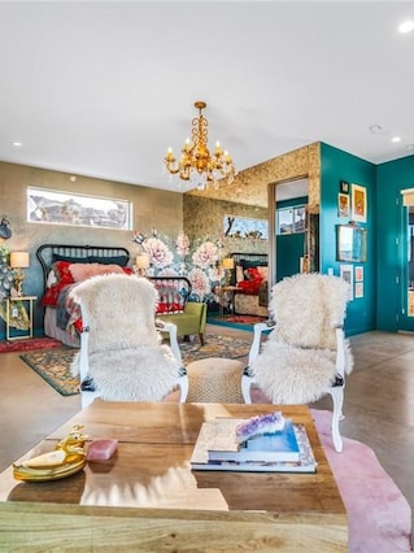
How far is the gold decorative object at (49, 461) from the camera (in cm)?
96.4
